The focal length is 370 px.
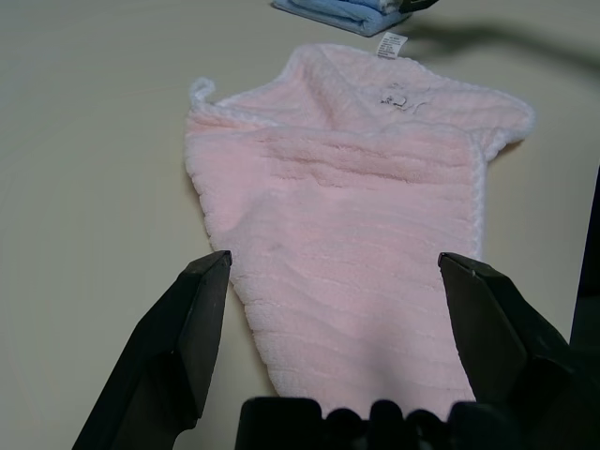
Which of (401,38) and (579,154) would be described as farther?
(401,38)

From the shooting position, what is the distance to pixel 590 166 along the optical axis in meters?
0.28

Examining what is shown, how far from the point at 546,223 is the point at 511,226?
0.02m

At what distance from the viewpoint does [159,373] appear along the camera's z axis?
74 mm

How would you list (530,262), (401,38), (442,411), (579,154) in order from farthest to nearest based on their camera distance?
(401,38), (579,154), (530,262), (442,411)

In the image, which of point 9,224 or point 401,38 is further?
point 401,38

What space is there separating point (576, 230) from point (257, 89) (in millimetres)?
269

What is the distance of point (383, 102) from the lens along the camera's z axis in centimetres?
33.5

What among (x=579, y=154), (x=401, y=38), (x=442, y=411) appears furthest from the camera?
(x=401, y=38)

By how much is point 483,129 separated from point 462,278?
23.3cm

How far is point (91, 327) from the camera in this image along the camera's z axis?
183 millimetres

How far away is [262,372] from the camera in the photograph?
6.73 inches

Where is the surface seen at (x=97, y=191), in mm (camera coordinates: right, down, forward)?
(-138, -24, 248)

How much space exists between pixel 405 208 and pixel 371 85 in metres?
0.17

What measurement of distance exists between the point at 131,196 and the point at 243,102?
0.429ft

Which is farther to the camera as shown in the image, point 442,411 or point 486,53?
point 486,53

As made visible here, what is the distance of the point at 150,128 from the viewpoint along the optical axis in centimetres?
29.9

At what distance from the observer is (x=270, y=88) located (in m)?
0.34

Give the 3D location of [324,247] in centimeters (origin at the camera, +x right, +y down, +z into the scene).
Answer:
(1.5, 1.2, 21.5)

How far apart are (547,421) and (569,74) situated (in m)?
0.44

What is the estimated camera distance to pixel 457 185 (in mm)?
235

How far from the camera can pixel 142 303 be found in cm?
19.2

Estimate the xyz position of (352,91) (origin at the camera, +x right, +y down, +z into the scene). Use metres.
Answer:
(0.048, -0.123, 0.332)
